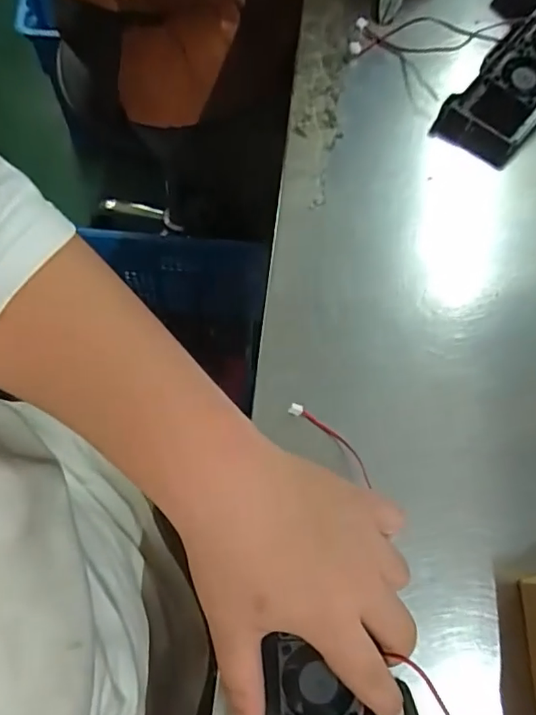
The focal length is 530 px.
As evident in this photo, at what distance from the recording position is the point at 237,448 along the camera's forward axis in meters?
0.259

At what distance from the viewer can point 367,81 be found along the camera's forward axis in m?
0.475

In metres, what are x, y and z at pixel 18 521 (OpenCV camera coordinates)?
(-0.135, 0.090, 0.277)

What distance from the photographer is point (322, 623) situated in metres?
0.232

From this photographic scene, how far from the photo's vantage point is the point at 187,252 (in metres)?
0.993

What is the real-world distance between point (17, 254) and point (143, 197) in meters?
1.036

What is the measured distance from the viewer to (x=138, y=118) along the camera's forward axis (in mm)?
755

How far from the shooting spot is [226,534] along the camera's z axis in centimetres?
24.4

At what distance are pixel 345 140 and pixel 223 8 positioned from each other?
12.84 inches

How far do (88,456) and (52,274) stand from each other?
0.222 m

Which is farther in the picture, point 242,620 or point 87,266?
point 87,266

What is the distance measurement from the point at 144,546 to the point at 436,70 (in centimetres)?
47.1

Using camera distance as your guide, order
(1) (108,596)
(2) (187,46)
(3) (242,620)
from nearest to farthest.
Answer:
1. (3) (242,620)
2. (1) (108,596)
3. (2) (187,46)

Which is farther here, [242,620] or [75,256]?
[75,256]

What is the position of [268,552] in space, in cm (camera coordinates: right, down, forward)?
(0.0, 9.4, 24.2)

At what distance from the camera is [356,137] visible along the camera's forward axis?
441 millimetres

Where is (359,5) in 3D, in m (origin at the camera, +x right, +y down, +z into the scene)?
(0.079, -0.300, 0.498)

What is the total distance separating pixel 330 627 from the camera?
23.2 cm

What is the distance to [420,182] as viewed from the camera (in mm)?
434

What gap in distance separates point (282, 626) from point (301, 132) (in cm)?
37.3

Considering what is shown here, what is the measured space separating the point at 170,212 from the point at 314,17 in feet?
2.485

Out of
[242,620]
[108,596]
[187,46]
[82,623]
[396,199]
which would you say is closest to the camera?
[242,620]

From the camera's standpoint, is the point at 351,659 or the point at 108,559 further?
the point at 108,559
